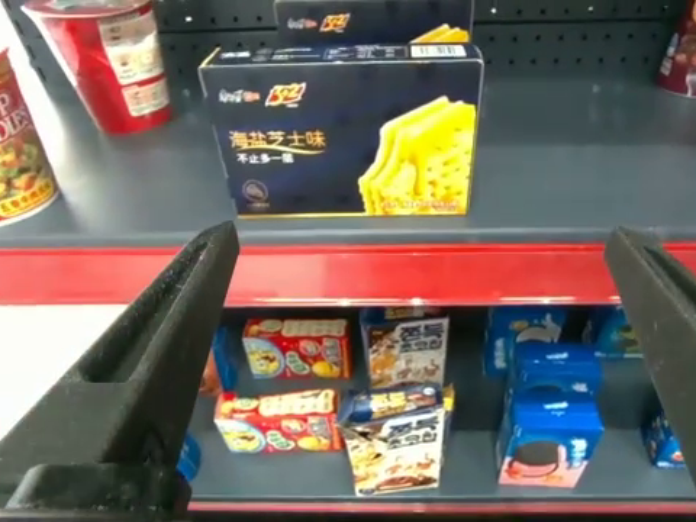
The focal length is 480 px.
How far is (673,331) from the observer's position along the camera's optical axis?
88 mm

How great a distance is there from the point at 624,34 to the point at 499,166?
0.824 ft

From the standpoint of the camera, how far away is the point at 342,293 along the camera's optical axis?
32.4cm

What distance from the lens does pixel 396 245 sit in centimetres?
31.2

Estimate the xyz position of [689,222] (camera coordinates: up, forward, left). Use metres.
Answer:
(0.026, 0.301, -0.227)

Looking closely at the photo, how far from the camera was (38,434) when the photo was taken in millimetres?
70

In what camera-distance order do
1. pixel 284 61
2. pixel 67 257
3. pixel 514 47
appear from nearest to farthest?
pixel 284 61 → pixel 67 257 → pixel 514 47

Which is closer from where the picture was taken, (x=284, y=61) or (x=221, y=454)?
(x=284, y=61)

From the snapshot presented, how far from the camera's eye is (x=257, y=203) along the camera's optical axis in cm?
32.9

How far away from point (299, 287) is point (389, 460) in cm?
30.0

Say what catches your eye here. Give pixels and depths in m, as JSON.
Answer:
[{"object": "blue cracker box", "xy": [348, 131], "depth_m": 0.287}]

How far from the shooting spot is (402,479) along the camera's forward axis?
556 millimetres

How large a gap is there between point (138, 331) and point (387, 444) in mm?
467

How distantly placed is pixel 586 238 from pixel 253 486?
0.501 meters

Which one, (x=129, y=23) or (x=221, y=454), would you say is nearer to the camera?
(x=129, y=23)

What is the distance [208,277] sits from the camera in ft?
0.351

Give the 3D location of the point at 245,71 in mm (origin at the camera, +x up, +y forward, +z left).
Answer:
(105, 273, 57)

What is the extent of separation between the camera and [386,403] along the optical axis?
0.506 m
